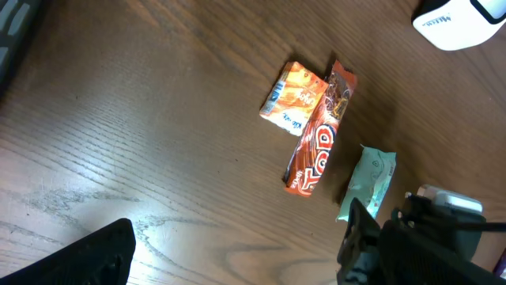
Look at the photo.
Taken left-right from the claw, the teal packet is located 16.9 centimeters to the right.
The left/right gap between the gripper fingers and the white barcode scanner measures 25.4 centimeters to the right.
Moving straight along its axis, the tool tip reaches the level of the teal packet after 23.9 centimeters.
